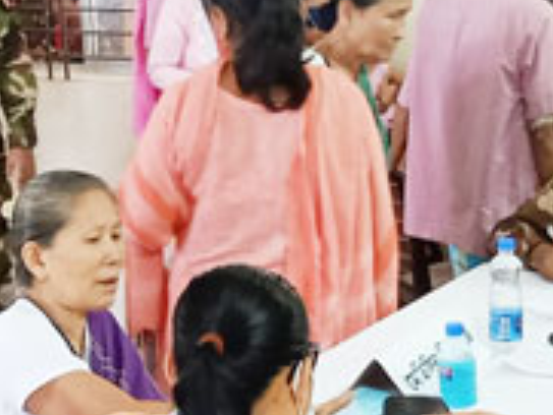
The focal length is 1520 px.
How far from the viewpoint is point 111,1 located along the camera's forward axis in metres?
6.44

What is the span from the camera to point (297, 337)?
5.95 ft

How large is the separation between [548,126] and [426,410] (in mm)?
1660

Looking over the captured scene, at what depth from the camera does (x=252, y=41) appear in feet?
9.30

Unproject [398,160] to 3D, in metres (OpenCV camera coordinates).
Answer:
(0.39, -0.15, 4.87)

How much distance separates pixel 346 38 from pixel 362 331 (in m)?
1.21

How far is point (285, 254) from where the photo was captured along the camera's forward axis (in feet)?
9.75

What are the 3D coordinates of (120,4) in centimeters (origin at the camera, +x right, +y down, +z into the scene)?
(-66, -86, 643)

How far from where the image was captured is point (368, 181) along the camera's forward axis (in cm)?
306

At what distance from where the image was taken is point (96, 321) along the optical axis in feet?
8.44

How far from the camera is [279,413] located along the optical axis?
6.00 ft

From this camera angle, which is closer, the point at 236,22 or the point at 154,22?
the point at 236,22

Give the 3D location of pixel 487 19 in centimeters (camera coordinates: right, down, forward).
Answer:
(54, -48, 386)

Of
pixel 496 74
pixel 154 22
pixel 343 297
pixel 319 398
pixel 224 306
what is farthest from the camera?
pixel 154 22

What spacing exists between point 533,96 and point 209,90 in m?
1.26

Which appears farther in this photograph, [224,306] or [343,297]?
[343,297]

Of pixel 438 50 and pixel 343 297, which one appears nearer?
pixel 343 297

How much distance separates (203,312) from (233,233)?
1178 millimetres

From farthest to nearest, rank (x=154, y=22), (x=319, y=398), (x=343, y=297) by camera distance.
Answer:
(x=154, y=22)
(x=343, y=297)
(x=319, y=398)

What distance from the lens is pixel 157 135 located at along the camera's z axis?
9.67 ft

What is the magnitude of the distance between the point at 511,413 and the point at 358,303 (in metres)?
0.63

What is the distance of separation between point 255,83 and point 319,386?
0.60m

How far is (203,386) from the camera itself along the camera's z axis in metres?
1.74
